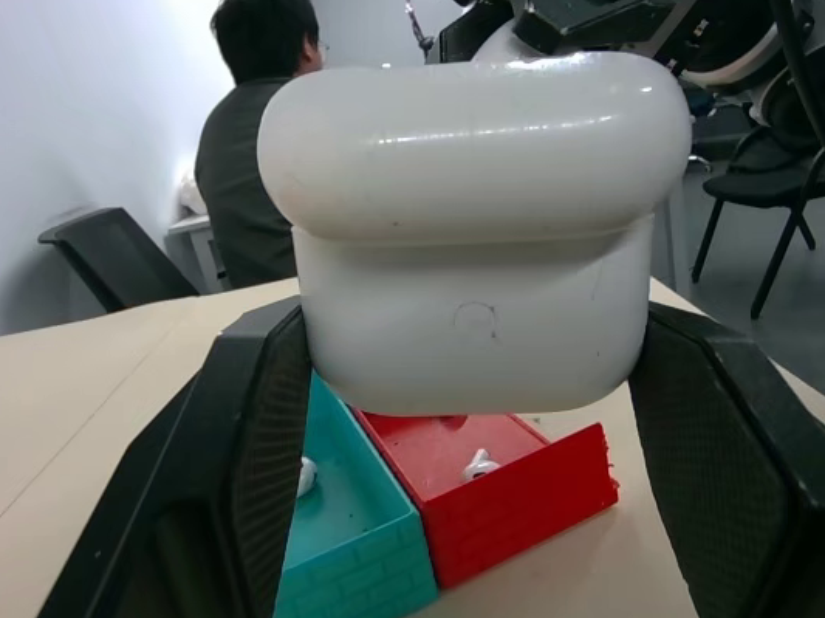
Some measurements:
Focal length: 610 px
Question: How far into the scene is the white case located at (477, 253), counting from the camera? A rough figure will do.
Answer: 8 cm

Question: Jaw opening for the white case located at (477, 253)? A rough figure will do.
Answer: 5 cm

